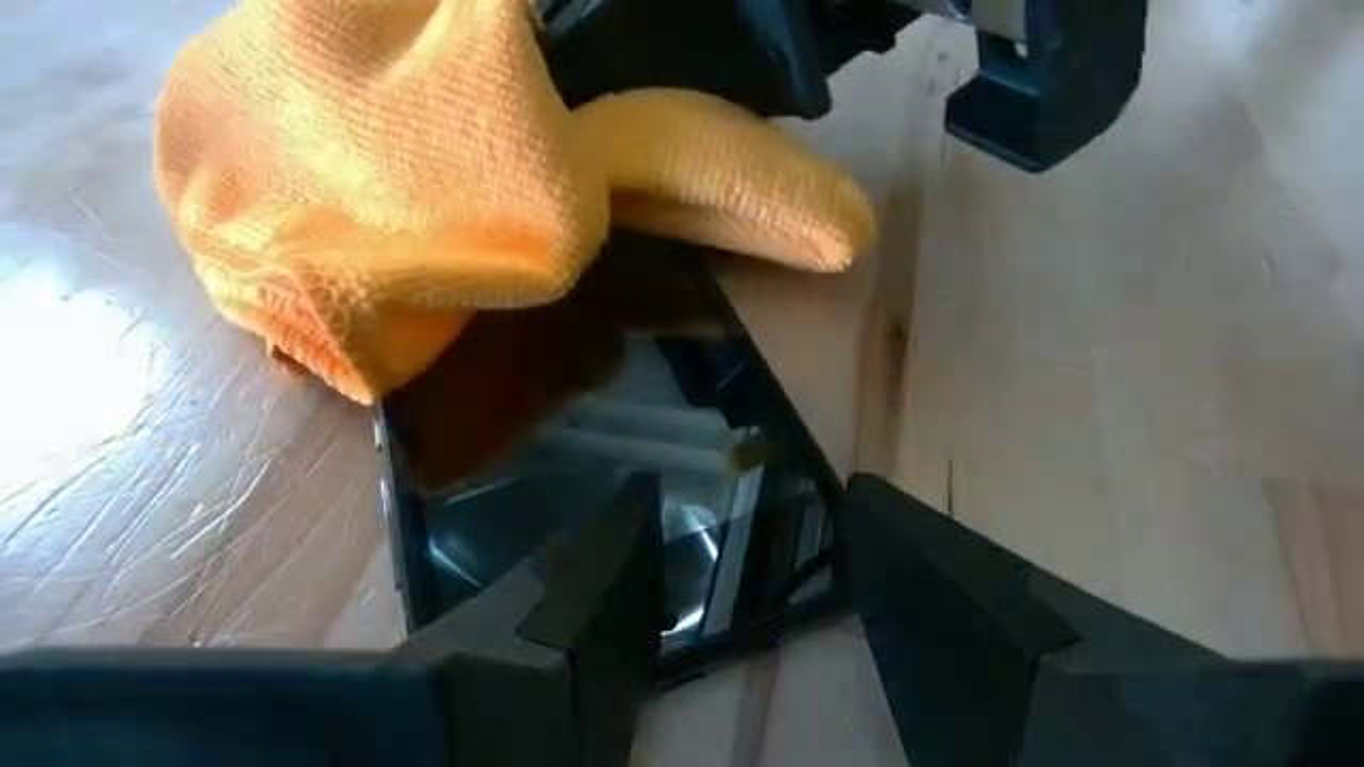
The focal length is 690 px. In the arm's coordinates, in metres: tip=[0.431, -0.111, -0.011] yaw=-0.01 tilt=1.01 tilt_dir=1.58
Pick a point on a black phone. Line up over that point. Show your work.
Black phone: pixel (567, 501)
Spot straight below the gripper: (749, 530)
Error right in the picture ≈ -0.031 m
Error up in the picture ≈ 0.007 m
Picture right, in the arm's axes = (cos(yaw), sin(yaw)) = (cos(-0.01), sin(-0.01)) = (1.000, -0.010)
Picture up, in the arm's axes = (-sin(yaw), cos(yaw)) = (0.010, 1.000)
Move = error right * picture right + error up * picture up = -0.031 * (1.000, -0.010) + 0.007 * (0.010, 1.000) = (-0.031, 0.007) m
Goal = tip + move = (0.431, -0.111) + (-0.031, 0.007) = (0.400, -0.104) m
Length of the move = sqrt((-0.031)^2 + 0.007^2) = 0.032 m
Already lined up (within 0.02 m)? 0.032 >= 0.02, so no
